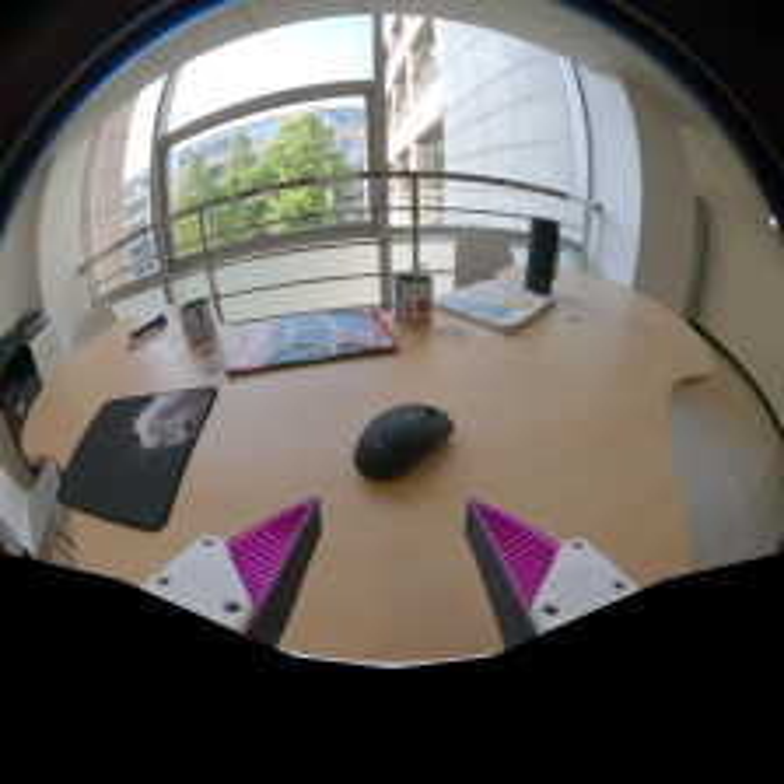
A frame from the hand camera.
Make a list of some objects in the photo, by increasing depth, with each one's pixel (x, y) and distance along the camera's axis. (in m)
black computer mouse: [400, 439], 0.275 m
printed cup: [197, 320], 0.506 m
printed cup: [414, 295], 0.517 m
open booklet: [502, 306], 0.607 m
black cylindrical speaker: [544, 239], 0.649 m
white chair: [481, 253], 1.385 m

